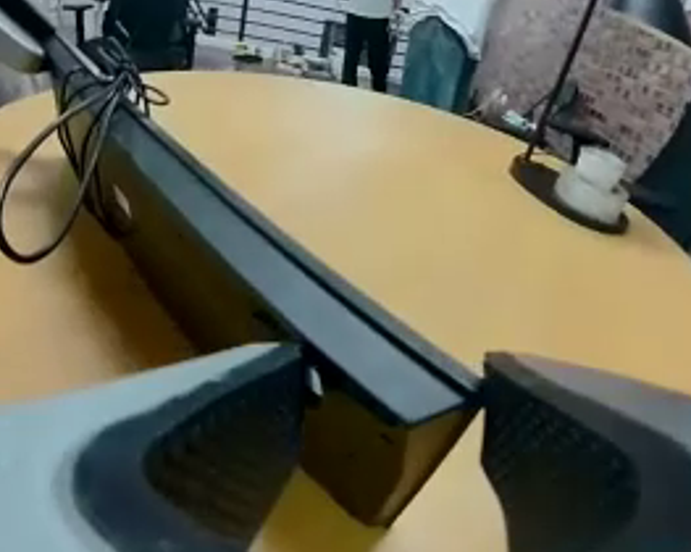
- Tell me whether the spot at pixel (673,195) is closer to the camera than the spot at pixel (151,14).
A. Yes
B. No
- A
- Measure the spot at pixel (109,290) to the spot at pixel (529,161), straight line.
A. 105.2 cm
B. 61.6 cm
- B
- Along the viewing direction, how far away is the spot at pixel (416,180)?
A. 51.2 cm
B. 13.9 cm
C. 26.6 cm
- A
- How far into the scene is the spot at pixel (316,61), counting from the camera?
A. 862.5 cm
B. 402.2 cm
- B
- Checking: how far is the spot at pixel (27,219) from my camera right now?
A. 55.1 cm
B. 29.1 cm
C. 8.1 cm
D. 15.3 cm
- B
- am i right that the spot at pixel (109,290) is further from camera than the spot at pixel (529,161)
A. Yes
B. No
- B
